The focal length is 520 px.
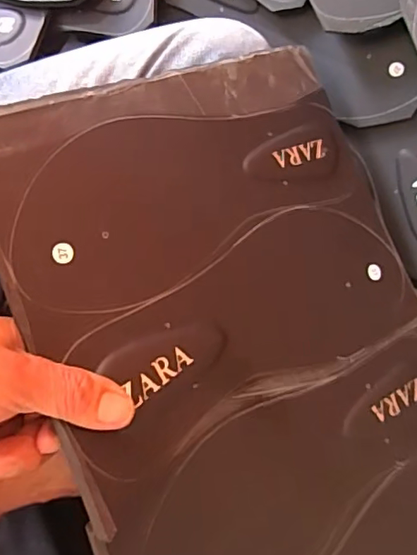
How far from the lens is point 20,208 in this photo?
0.853ft

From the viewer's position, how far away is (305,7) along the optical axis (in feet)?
1.26

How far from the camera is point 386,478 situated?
358 mm

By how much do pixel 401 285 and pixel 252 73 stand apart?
0.602 feet

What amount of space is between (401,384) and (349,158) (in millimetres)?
158

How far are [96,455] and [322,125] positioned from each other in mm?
251

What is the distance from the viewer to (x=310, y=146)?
352 millimetres

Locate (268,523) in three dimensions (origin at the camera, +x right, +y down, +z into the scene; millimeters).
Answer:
(33, 129, 320)

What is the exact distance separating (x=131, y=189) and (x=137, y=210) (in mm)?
12

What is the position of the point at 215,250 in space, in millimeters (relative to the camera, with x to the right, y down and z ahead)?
(4, -19, 314)

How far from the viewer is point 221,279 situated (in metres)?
0.32

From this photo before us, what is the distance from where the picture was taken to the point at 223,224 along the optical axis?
12.57 inches

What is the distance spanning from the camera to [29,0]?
0.42 m

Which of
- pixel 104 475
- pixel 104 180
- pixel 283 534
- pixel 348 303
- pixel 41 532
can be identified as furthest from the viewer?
pixel 41 532

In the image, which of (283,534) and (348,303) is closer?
(283,534)

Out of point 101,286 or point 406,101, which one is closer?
point 101,286

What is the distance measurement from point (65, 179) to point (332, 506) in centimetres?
24.4

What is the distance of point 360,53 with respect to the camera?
1.265 feet

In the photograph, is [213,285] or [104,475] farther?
[213,285]

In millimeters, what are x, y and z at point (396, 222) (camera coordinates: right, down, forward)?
(149, -48, 414)

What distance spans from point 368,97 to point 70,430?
31.6 centimetres

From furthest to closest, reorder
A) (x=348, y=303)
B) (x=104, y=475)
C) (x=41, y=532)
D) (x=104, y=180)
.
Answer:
(x=41, y=532)
(x=348, y=303)
(x=104, y=180)
(x=104, y=475)

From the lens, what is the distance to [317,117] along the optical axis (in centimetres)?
36.0
